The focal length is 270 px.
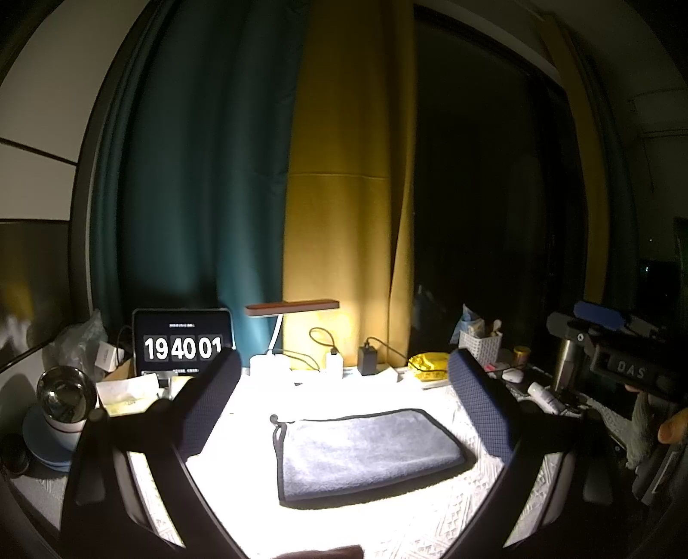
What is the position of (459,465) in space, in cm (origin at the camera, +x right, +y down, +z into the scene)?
(19.2, 31.0, 32.0)

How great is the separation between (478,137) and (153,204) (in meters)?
0.95

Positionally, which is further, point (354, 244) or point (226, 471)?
point (354, 244)

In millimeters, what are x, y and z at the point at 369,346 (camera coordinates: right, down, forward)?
(65, 164, 616)

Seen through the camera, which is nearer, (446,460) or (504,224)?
(446,460)

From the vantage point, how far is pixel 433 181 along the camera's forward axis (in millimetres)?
659

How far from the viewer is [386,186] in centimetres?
57.4

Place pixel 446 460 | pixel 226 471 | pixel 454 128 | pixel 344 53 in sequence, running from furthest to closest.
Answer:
pixel 454 128 > pixel 344 53 > pixel 446 460 > pixel 226 471

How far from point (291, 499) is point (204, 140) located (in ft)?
2.39

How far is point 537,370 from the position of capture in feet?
1.94

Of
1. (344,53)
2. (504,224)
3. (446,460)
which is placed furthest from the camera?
(504,224)

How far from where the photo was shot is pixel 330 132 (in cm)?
52.4

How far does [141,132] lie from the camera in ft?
1.43

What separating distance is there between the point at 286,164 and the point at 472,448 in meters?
0.70

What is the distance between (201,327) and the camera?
540 mm

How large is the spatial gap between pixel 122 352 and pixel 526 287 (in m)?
1.21

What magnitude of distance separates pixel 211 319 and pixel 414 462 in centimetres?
51.6

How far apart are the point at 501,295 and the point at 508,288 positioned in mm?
41

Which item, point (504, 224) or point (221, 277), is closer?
point (221, 277)

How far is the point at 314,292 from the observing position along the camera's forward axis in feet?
2.02

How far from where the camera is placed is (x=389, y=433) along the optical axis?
41.8 centimetres

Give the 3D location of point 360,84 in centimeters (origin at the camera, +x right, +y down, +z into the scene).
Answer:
(4.3, -46.2, 50.5)

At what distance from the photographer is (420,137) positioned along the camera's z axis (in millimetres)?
634
